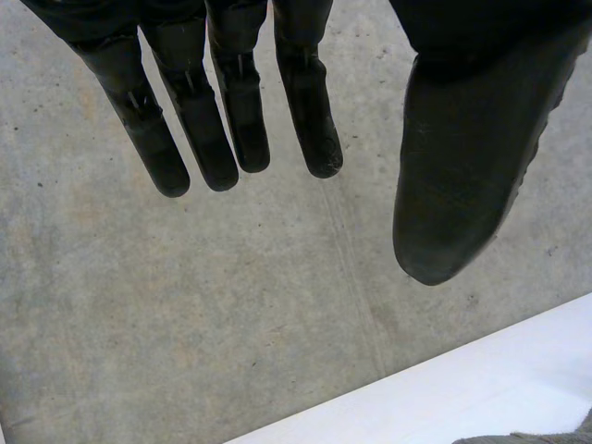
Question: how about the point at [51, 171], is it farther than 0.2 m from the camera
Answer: Yes.

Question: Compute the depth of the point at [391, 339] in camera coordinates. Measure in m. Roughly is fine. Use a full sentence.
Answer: The point at [391, 339] is at a depth of 0.65 m.

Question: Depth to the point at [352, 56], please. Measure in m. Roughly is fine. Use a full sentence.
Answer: The camera sees the point at [352, 56] at a depth of 0.68 m.

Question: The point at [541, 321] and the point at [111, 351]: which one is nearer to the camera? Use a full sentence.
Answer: Out of the point at [541, 321] and the point at [111, 351], closest to the camera is the point at [111, 351].

